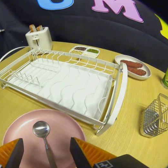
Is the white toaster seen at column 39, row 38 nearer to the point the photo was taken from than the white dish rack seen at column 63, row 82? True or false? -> false
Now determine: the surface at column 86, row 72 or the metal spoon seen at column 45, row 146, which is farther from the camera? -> the surface at column 86, row 72
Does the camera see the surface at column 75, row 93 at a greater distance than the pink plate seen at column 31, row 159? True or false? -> true
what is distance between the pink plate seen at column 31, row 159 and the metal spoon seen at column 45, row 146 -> about 5.1 cm
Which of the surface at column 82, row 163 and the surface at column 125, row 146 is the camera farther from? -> the surface at column 125, row 146
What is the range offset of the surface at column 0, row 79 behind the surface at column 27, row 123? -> about 6.8 cm
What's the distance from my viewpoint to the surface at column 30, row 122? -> about 21.9 cm
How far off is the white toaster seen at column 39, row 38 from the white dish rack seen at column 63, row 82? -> about 31.9 cm
